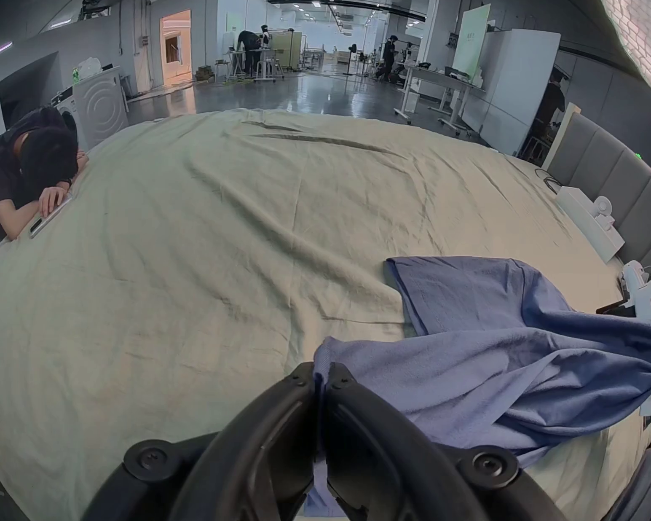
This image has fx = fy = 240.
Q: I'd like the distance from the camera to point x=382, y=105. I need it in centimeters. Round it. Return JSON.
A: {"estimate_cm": 313}
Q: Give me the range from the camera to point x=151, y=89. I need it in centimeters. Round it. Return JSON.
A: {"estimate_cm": 428}
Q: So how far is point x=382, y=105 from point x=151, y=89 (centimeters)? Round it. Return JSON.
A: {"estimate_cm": 617}
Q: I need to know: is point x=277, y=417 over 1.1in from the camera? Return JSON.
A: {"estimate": true}
